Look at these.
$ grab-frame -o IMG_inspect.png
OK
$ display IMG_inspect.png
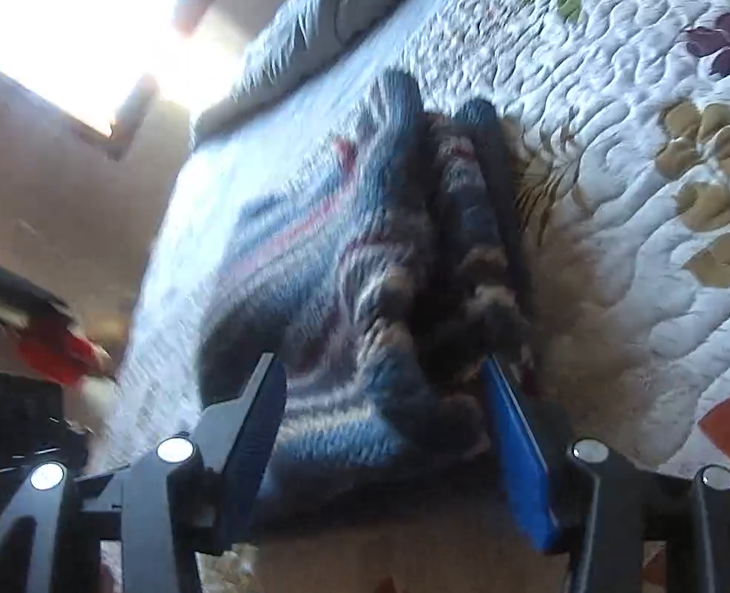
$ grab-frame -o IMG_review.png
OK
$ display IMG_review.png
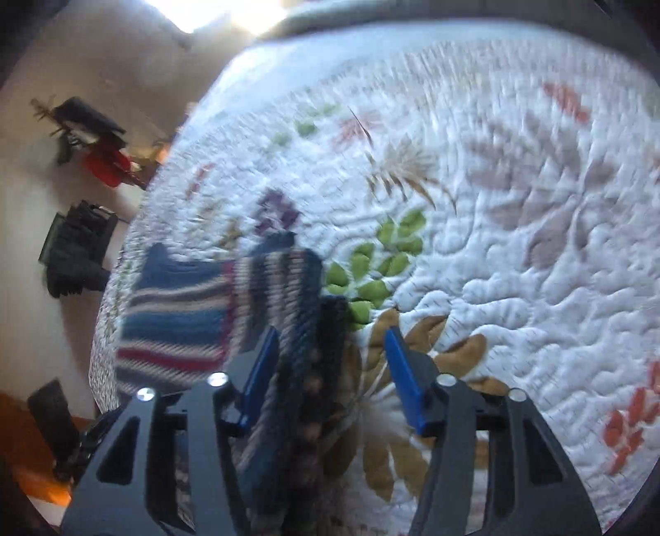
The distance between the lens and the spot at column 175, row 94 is 158 cm.
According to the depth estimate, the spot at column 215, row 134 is 62 cm from the camera.
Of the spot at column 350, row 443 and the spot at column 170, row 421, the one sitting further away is the spot at column 350, row 443.
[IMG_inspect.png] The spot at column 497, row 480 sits 17 cm from the camera.
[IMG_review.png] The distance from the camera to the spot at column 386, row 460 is 15 cm.
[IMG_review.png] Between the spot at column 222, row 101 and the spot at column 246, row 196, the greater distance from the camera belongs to the spot at column 222, row 101.
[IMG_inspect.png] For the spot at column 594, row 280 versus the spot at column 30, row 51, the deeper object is the spot at column 30, row 51.
